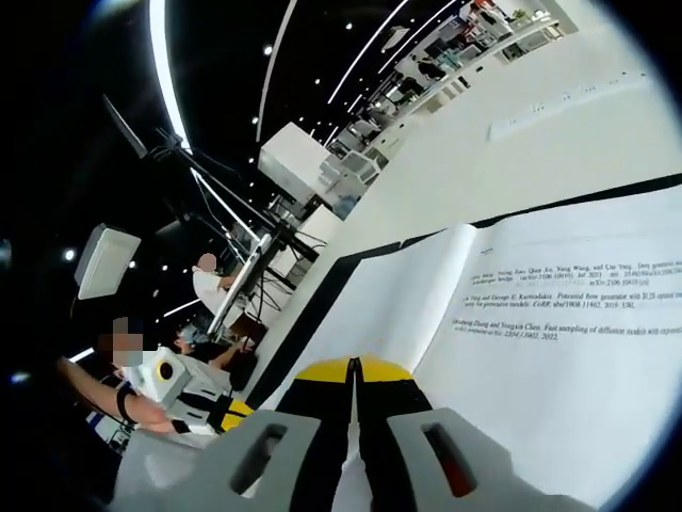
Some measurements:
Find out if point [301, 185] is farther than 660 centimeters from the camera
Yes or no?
no

